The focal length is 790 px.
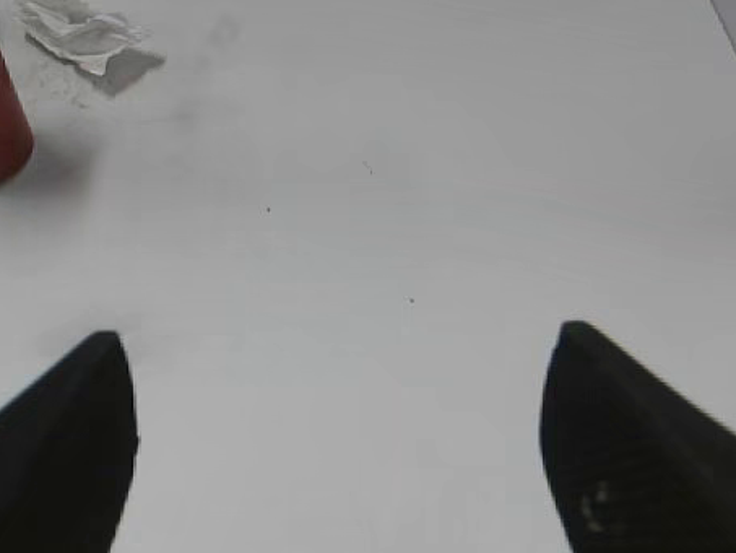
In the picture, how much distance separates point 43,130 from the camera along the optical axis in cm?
45.1

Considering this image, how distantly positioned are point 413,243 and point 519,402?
100mm

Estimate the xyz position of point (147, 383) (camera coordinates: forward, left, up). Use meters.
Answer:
(0.370, 0.102, -0.049)

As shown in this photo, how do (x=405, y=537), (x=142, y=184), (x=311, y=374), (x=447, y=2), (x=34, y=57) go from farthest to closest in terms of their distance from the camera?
(x=447, y=2) > (x=34, y=57) > (x=142, y=184) > (x=311, y=374) > (x=405, y=537)

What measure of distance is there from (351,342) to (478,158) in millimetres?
142

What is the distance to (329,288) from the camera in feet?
1.32

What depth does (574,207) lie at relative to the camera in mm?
442

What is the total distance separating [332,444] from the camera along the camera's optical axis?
358 millimetres

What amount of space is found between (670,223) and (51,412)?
40.3 centimetres

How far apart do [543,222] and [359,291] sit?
0.11 m

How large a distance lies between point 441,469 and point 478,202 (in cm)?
15.4

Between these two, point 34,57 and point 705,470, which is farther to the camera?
point 34,57

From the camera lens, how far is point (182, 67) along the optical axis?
48.8cm

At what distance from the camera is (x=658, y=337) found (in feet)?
1.31

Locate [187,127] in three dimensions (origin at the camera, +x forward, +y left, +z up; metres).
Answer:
(0.459, 0.105, 0.087)

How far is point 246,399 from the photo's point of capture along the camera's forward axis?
368 millimetres

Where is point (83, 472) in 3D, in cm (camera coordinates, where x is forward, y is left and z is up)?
(9.9, 3.5, -2.4)

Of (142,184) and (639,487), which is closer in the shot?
(639,487)

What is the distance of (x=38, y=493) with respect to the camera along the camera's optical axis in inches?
3.37

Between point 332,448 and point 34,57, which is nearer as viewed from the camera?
point 332,448

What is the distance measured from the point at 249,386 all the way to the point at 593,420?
0.923 ft

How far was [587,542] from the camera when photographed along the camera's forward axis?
0.11 m

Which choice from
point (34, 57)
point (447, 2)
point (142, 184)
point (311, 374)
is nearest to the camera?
point (311, 374)
